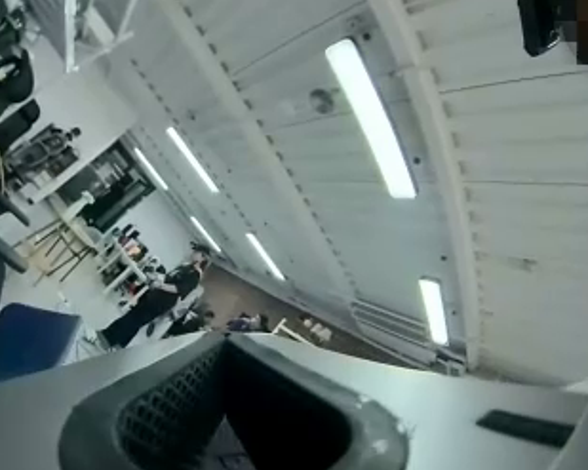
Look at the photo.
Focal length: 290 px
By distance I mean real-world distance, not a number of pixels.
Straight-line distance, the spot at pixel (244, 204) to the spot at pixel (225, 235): 0.64 m.
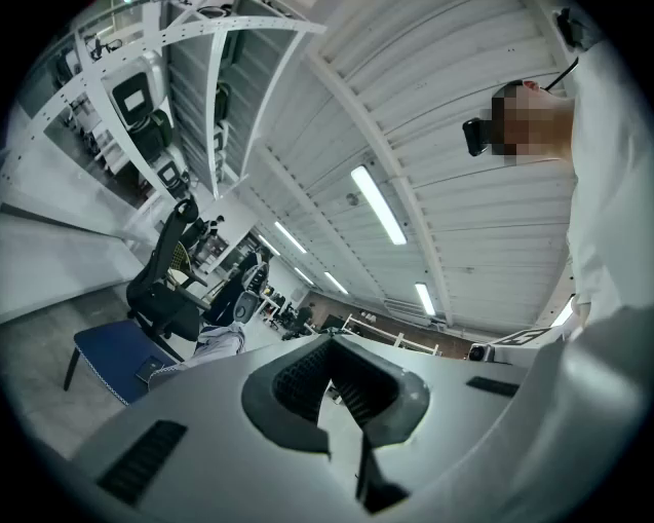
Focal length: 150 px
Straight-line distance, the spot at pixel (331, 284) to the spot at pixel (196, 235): 4.19 m.
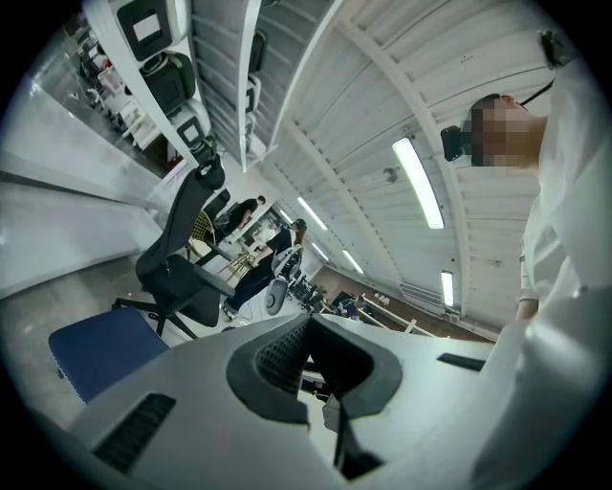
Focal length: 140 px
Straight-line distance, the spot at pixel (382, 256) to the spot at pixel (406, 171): 2.65 m.
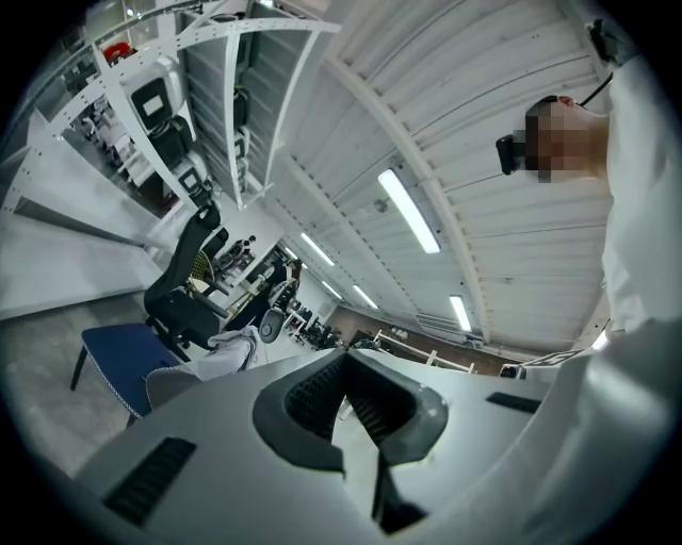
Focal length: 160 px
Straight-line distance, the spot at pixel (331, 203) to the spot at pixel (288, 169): 1.27 m.
